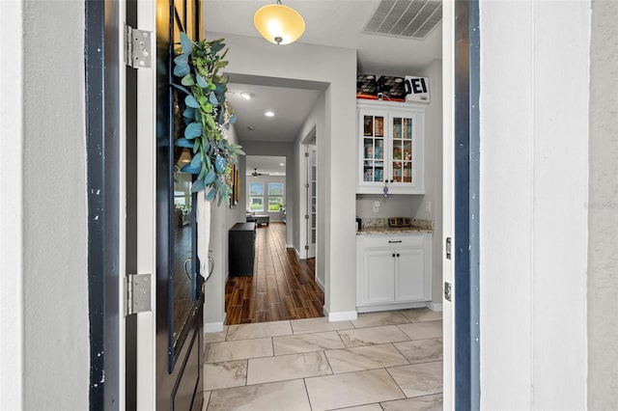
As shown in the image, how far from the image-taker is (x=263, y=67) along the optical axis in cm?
256

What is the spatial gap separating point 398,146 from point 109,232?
121 inches

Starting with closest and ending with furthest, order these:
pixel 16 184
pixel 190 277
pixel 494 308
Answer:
pixel 16 184 → pixel 494 308 → pixel 190 277

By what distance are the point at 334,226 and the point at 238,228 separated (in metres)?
2.56

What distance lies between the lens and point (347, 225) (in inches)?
110

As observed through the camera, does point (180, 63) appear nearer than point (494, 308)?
No

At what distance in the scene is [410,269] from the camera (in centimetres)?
299

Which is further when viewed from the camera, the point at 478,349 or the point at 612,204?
the point at 478,349

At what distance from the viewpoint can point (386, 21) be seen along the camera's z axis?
2.34 m

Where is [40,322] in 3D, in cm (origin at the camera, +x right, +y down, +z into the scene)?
(-43, 19, 43)

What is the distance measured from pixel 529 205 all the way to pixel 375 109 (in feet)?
8.65

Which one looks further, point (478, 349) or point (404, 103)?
point (404, 103)

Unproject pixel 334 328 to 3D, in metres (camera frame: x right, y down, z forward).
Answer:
(0.25, 1.19, 2.61)

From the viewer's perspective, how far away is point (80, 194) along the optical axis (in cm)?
55

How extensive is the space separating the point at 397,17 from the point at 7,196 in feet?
9.05

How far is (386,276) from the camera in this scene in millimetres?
2955

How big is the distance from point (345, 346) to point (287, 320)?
726 mm

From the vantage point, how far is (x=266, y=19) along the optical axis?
1.78 meters

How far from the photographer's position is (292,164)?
6.69m

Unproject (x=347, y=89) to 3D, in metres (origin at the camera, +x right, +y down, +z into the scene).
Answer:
(0.39, -1.19, 2.75)

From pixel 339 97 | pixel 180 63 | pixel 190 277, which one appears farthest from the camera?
pixel 339 97

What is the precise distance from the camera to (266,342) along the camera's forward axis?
92.0 inches

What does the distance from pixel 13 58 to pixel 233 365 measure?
2155 mm
